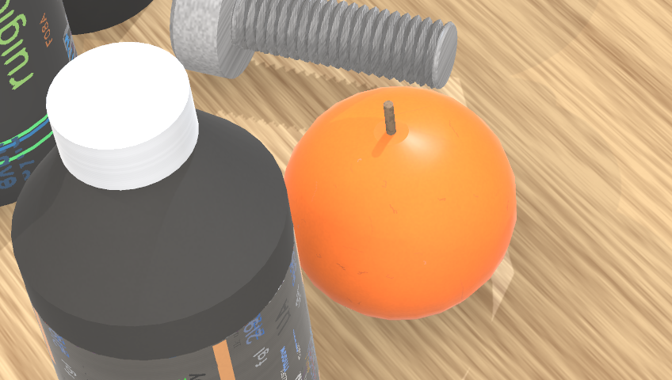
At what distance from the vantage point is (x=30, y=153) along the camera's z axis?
538 millimetres

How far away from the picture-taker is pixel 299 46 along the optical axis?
1.826ft

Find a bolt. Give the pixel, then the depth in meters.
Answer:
(311, 38), 0.555 meters

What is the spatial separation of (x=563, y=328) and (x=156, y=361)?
0.13m

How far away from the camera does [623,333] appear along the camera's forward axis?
50.8 centimetres

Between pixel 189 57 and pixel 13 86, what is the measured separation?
0.204 feet

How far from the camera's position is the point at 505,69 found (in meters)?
0.57

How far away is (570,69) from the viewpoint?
1.866 feet

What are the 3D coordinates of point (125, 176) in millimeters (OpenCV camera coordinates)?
(-43, -3, 400)

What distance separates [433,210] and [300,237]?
36 mm

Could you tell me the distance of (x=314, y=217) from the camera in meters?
0.48

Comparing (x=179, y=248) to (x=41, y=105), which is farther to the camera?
(x=41, y=105)

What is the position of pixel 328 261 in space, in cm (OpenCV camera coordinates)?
(-0.2, 1.8, 48.7)

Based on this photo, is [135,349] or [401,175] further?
[401,175]

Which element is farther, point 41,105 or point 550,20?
point 550,20

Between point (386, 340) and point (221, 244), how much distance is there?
0.11 meters

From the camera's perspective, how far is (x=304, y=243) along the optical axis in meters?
0.49

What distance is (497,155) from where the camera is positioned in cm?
49.3
